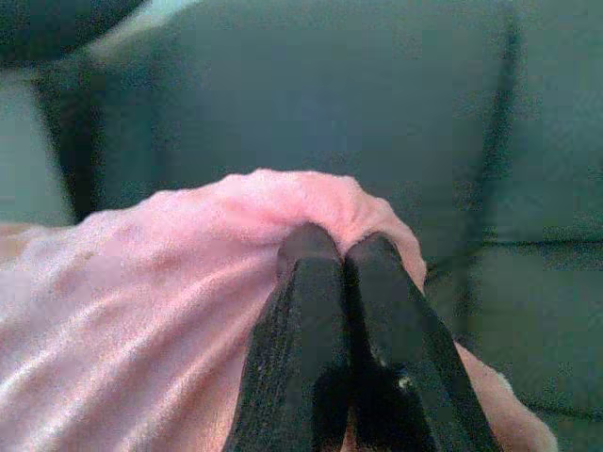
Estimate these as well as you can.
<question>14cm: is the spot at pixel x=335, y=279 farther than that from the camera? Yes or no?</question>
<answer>no</answer>
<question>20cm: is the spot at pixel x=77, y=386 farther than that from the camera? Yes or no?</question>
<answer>no</answer>
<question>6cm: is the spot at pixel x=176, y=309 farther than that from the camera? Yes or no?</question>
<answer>yes</answer>
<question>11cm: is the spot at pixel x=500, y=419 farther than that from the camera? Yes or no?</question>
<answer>no</answer>
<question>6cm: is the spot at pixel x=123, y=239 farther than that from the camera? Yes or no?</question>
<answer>yes</answer>
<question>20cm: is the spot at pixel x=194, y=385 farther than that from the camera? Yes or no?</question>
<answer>no</answer>
